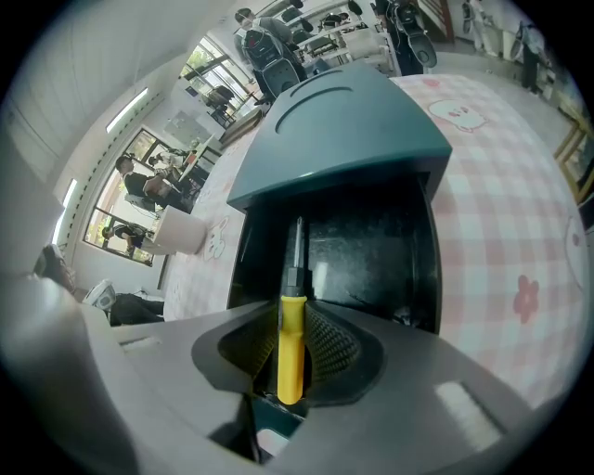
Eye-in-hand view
Say the depth of the teal lid at pixel <335, 130>.
Answer:
7.6 cm
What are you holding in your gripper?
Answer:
A screwdriver with a yellow handle
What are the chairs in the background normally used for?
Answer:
Sitting on
How much is the distance from point <303, 159> to the teal lid at pixel <335, 130>?
Answer:
2.9 cm
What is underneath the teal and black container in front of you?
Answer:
A pink and white checked cloth
